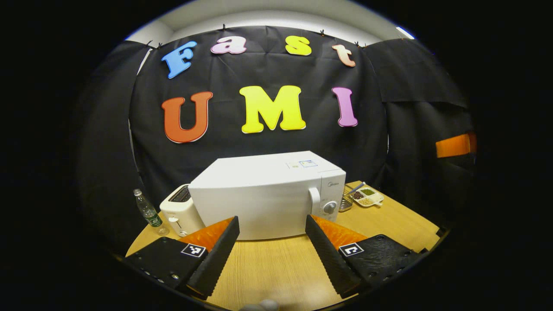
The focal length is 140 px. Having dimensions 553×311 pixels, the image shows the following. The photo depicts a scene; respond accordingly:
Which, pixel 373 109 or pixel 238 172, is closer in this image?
pixel 238 172

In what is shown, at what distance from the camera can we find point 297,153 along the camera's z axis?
0.54 meters

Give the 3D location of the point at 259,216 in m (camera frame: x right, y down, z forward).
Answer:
(-0.041, 0.167, 0.318)

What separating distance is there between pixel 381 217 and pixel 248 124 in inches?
30.47

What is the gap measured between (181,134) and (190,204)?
1.481ft

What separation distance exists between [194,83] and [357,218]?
3.458 ft

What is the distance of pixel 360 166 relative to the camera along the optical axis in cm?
80.7

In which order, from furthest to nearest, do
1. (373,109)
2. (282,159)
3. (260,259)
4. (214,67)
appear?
(373,109), (214,67), (282,159), (260,259)

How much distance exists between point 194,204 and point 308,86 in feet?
2.74

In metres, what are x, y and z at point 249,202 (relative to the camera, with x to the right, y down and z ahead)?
(-0.059, 0.119, 0.301)

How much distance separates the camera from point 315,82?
69.5cm

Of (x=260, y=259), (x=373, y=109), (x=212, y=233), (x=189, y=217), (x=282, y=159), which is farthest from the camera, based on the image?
(x=373, y=109)

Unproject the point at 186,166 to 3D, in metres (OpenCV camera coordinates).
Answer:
(-0.466, 0.053, 0.614)

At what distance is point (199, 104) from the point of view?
586 mm

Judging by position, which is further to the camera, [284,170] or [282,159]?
[282,159]

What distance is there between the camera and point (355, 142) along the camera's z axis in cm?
77.2

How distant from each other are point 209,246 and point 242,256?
325 millimetres

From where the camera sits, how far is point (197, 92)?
571 mm

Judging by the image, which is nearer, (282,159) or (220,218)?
(220,218)

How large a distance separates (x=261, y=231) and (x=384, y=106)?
3.725 feet

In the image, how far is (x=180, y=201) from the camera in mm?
330

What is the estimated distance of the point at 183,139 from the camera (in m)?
0.59

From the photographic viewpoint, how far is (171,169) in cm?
59.2
